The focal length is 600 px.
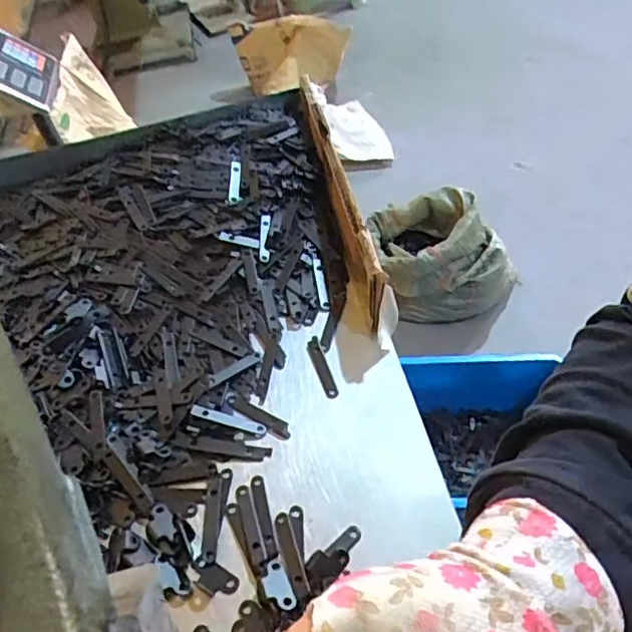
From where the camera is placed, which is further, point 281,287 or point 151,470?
point 281,287

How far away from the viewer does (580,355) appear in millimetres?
317

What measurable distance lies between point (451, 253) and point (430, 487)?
102.9cm

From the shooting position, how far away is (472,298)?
1.388 meters

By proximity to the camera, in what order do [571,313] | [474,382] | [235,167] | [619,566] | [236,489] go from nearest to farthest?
[619,566], [236,489], [235,167], [474,382], [571,313]

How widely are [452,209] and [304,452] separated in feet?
3.656

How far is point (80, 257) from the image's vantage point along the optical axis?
0.495m

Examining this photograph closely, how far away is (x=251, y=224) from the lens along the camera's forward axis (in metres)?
0.495

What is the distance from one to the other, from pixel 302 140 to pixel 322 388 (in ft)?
0.835

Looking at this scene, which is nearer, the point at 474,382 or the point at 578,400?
the point at 578,400

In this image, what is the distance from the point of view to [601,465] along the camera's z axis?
0.851 feet

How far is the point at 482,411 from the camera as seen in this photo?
123.6 cm

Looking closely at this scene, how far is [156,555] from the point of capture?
33.5cm

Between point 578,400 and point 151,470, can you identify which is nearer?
point 578,400

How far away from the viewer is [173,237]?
1.641 feet

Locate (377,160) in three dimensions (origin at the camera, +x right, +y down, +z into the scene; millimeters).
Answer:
(208, -526, 2011)

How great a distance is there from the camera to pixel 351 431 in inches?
14.83

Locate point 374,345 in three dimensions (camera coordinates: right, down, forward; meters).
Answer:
(0.041, 0.021, 0.417)

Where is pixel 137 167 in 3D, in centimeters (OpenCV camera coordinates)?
(-16.9, -14.2, 56.8)

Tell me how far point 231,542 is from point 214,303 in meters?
0.187

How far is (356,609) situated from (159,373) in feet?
0.804

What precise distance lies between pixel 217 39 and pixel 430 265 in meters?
1.885

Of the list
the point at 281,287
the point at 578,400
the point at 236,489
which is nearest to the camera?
the point at 578,400
